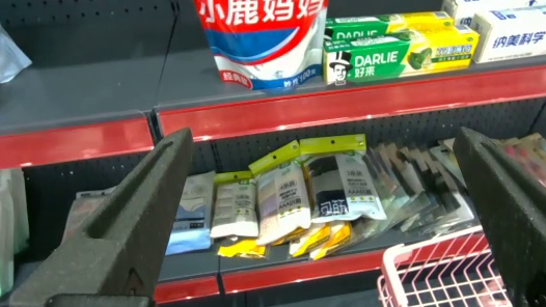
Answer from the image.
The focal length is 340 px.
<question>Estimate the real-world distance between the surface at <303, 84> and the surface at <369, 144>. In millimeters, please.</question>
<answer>512</answer>
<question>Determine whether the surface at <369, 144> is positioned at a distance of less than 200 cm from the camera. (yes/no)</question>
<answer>yes</answer>
